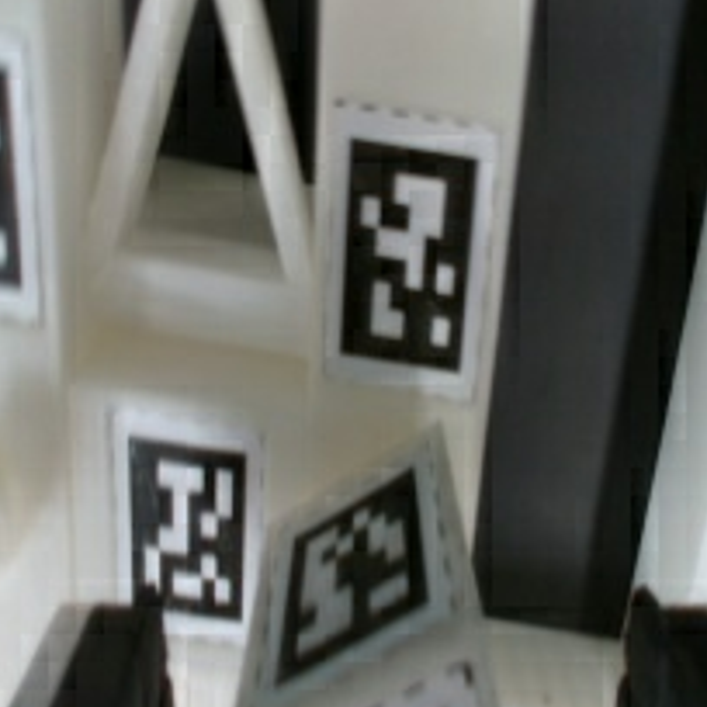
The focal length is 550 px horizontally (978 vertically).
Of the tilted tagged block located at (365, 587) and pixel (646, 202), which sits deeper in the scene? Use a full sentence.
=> Ranking the tilted tagged block located at (365, 587) and pixel (646, 202) by depth, the farther comes out as pixel (646, 202).
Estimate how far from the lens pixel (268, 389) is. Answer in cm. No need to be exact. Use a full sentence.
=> Relative to the camera, pixel (268, 389) sits at a depth of 9 centimeters.
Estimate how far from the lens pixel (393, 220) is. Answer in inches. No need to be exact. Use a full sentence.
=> From the viewpoint of this photo, pixel (393, 220) is 3 inches away.
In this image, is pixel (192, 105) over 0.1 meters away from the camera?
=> yes
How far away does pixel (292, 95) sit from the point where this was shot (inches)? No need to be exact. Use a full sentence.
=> Pixel (292, 95) is at a depth of 7 inches.
